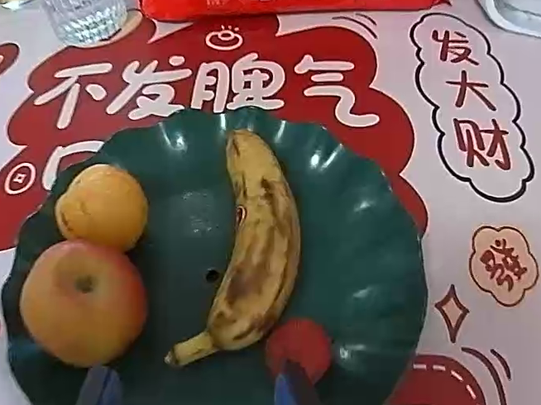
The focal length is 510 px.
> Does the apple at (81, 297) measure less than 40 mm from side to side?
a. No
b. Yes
a.
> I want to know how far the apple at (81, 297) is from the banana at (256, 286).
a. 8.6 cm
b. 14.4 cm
a.
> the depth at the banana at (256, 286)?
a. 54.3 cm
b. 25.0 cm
b.
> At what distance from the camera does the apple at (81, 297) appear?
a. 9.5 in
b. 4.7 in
a.
